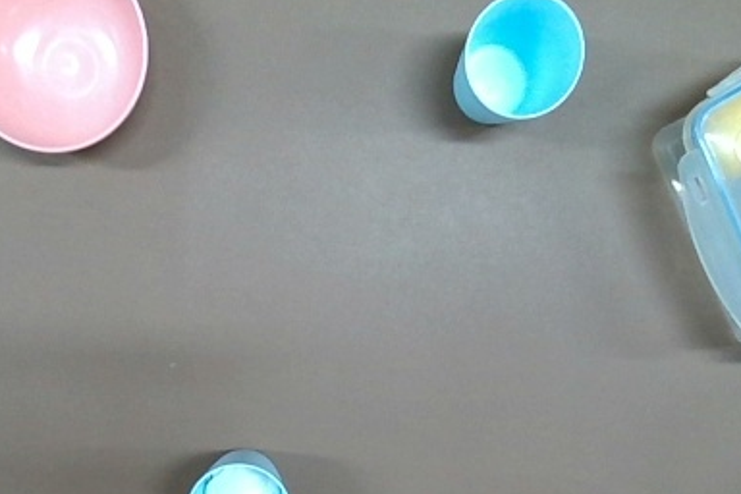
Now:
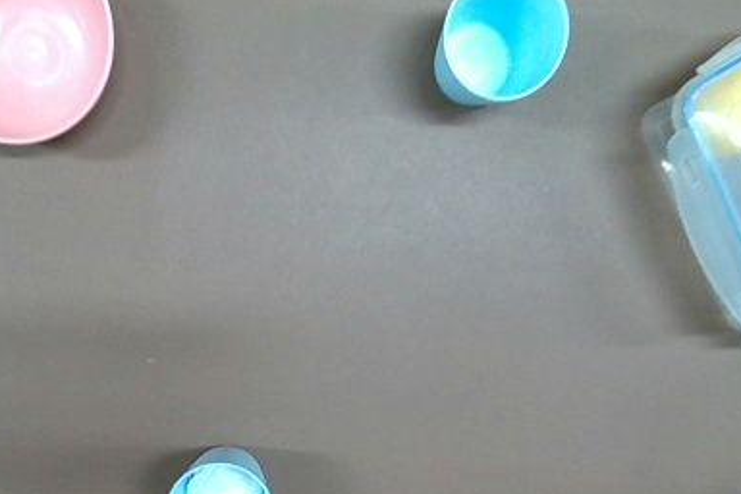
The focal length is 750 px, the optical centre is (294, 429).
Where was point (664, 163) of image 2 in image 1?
[674, 182]
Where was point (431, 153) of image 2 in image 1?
[449, 168]
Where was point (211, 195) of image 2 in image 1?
[235, 206]
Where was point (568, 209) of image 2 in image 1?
[581, 224]
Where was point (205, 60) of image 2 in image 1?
[233, 76]
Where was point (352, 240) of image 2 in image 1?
[371, 251]
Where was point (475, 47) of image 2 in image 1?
[494, 67]
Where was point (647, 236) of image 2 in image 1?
[657, 252]
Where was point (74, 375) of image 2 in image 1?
[98, 377]
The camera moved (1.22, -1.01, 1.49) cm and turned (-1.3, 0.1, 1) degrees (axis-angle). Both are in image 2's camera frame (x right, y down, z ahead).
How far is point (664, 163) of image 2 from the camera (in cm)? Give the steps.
Same point in image 1: (674, 182)
Lens distortion: small
Corrected for the turn = (674, 182) rotated by (1.3, -0.1, -1) degrees = (671, 157)
Parallax in x = 671 - 664 = 7 px, too small to triangulate
Depth by eye ≈ 53.7 cm
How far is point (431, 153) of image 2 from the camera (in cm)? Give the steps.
Same point in image 1: (449, 168)
Lens distortion: small
Corrected for the turn = (449, 168) rotated by (1.3, -0.1, -1) degrees = (444, 146)
Parallax in x = 444 - 431 = 13 px
Pixels from centre = 444 - 294 = 150 px
Depth = (focal length * move right - pixels from centre * move ahead) / parallax = (750 * 1.22 - 150 * 1.49) / 13 = (915 - 223.5) / 13 = 691.5 / 13 = 53.2 cm
